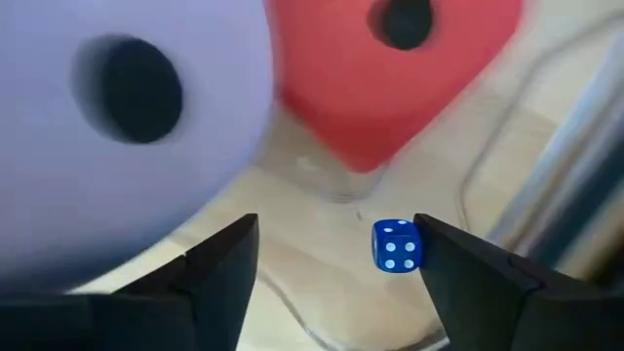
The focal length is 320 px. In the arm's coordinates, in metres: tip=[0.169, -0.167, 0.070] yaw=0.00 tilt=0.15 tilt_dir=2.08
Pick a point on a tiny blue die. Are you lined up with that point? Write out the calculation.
Tiny blue die: pixel (397, 245)
Going straight down, the gripper lands at: (338, 174)
Error right in the image ≈ 0.017 m
Error up in the image ≈ 0.002 m
Image right, in the arm's axes = (cos(yaw), sin(yaw)) = (cos(0.00), sin(0.00)) = (1.000, 0.000)
Image up, in the arm's axes = (-sin(yaw), cos(yaw)) = (0.000, 1.000)
Move = error right * image right + error up * image up = 0.017 * (1.000, 0.000) + 0.002 * (0.000, 1.000) = (0.017, 0.002) m
Target = tip + move = (0.169, -0.167) + (0.017, 0.002) = (0.186, -0.165) m
Distance to move = sqrt(0.017^2 + 0.002^2) = 0.017 m
Lined up (within 0.02 m)? 0.017 < 0.02, so yes
